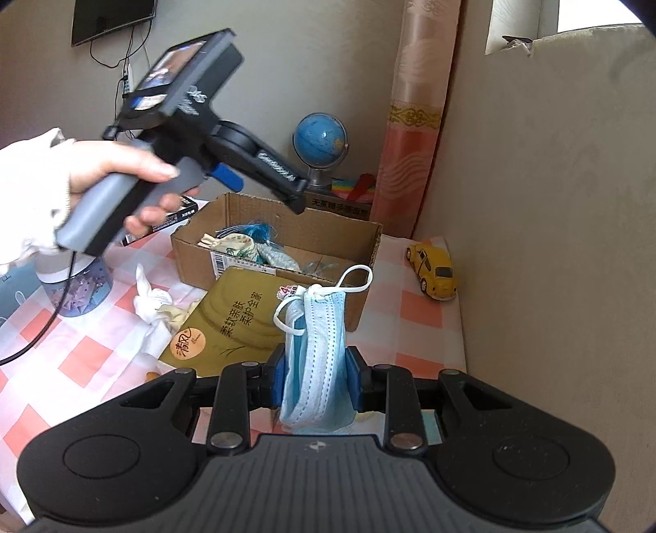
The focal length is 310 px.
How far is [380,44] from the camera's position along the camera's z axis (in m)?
0.898

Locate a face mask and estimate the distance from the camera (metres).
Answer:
(317, 349), 0.127 metres

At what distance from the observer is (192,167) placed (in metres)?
0.208

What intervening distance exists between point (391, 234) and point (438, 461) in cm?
91.8

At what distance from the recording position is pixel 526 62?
0.229 meters

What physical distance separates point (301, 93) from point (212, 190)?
2.196ft

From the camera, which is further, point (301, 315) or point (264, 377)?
point (301, 315)

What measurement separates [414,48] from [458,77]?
13.4 centimetres

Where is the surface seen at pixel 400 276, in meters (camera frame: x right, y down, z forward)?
(0.114, -0.008, 0.423)

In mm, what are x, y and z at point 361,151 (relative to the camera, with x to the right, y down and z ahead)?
(173, -546, 1186)

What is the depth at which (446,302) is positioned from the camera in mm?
388

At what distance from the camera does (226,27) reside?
0.934 m

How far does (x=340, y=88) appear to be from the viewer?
1.046 m

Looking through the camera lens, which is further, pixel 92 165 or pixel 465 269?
pixel 465 269

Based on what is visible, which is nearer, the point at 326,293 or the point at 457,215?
the point at 326,293

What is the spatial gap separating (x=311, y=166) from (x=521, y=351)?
1.056 meters

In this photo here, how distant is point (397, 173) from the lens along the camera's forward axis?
0.806 m

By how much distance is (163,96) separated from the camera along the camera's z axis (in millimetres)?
148
